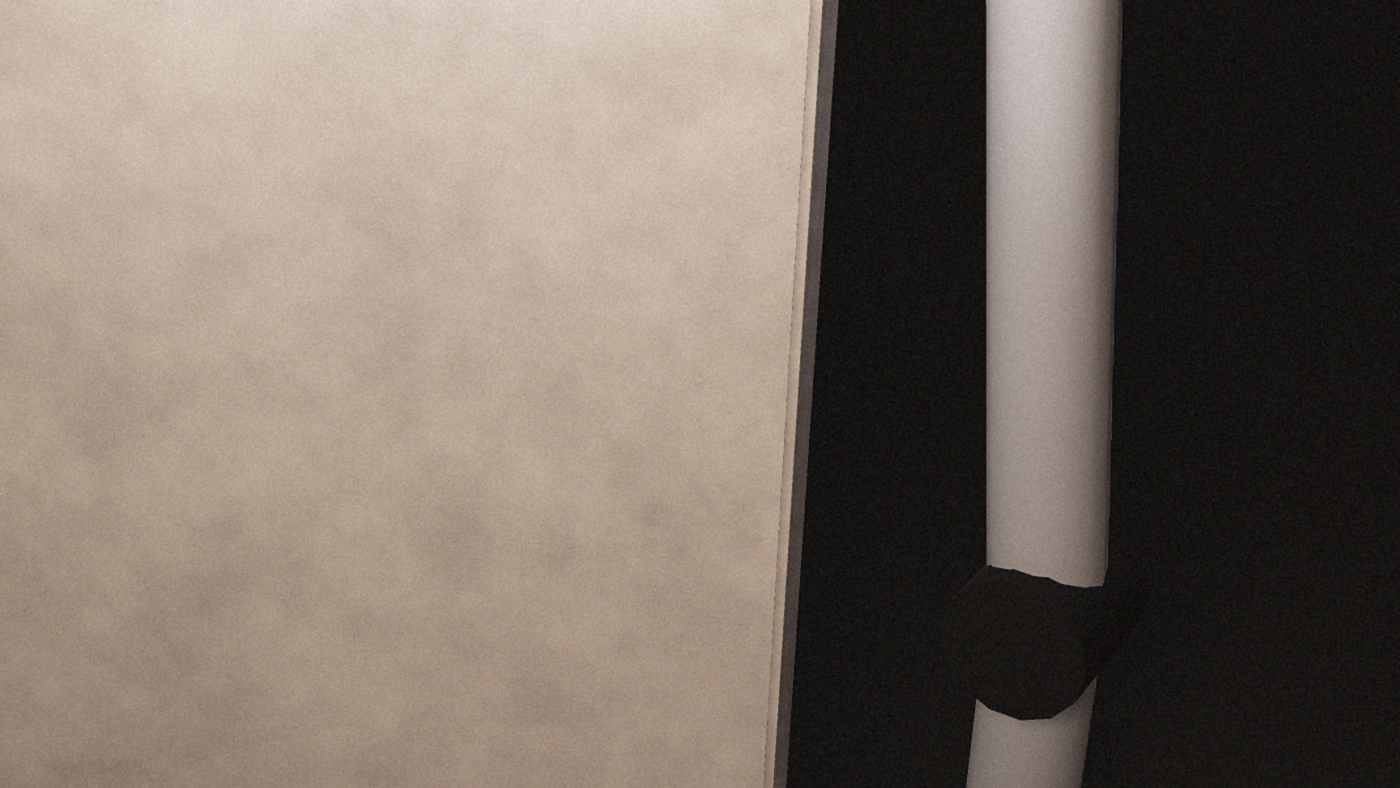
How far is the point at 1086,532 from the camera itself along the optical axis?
1.212 m

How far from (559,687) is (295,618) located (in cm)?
13.6

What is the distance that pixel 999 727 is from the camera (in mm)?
1277

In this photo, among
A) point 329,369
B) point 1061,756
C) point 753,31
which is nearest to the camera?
point 753,31

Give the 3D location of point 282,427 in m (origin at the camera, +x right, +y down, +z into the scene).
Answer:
(-0.198, 0.016, 0.991)

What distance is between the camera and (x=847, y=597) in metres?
1.639

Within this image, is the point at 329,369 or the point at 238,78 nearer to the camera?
the point at 238,78

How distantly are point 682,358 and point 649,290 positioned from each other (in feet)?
0.120

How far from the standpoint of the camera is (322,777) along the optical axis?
3.561 ft

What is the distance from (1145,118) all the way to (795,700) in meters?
1.364

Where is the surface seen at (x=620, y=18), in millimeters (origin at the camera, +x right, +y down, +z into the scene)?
(-34, -158, 882)

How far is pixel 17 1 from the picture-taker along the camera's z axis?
2.974ft

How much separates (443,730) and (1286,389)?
1.165 m

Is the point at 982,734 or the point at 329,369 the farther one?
the point at 982,734

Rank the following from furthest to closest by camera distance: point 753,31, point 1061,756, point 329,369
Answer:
point 1061,756, point 329,369, point 753,31

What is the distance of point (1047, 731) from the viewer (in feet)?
4.156

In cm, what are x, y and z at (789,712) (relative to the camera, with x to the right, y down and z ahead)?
(5.6, 19.9, 130.9)

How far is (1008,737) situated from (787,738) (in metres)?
0.138

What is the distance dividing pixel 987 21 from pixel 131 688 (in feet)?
1.868

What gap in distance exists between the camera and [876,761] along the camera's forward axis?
1.455m

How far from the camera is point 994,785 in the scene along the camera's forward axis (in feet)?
4.255

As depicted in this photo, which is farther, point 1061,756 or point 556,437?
point 1061,756

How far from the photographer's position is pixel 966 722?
1499 millimetres
